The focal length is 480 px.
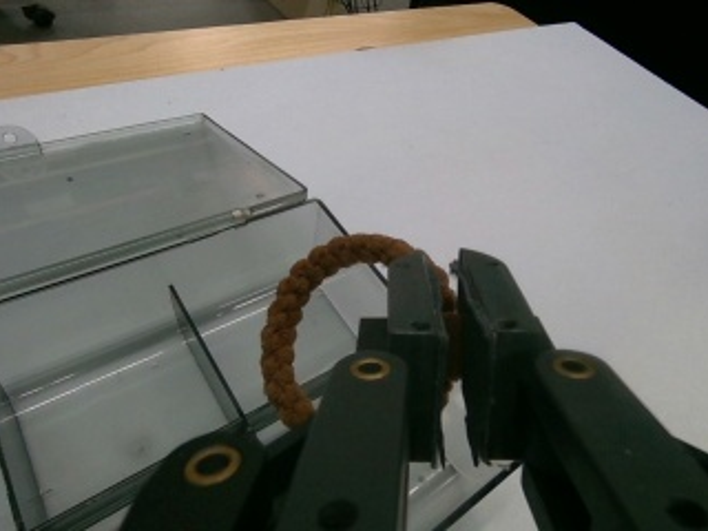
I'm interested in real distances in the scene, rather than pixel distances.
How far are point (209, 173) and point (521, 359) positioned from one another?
0.214m

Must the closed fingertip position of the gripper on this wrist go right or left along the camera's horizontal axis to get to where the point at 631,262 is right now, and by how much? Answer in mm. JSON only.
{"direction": "right", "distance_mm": 143}

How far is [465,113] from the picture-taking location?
34.2cm

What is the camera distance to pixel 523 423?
76 mm

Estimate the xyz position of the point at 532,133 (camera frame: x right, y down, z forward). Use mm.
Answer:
(130, -96, 339)

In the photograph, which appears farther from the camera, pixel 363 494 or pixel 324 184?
pixel 324 184

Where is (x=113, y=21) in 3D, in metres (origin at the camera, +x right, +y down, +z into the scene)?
(-0.705, -0.722, 1.472)

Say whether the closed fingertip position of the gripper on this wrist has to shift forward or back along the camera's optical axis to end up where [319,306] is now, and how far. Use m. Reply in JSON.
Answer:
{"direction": "forward", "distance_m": 0.101}

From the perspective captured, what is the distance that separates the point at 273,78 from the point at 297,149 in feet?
0.249

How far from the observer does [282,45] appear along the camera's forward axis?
0.400 m

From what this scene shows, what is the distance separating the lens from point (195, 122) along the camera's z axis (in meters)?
0.279

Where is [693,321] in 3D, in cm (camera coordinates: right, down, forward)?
(18.3, 3.1, 24.3)

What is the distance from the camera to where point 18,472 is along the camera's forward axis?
14.3 centimetres

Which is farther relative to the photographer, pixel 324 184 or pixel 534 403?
pixel 324 184

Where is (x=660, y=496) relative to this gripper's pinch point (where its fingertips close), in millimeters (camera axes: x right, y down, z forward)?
(11, 15, -67)

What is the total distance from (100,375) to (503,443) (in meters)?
0.154

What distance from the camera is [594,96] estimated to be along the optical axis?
397 millimetres

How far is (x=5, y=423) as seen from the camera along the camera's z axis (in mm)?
152

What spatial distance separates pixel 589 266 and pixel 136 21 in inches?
64.51

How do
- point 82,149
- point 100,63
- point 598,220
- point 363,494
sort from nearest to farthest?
point 363,494, point 82,149, point 598,220, point 100,63

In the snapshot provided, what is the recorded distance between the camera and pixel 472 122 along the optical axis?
0.336 meters

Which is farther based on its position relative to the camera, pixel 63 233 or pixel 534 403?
pixel 63 233

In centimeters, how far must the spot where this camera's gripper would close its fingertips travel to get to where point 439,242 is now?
14.5

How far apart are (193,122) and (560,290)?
0.729 feet

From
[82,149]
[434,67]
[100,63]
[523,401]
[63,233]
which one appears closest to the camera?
[523,401]

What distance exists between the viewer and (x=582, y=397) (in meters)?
0.061

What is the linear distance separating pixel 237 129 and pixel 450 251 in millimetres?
144
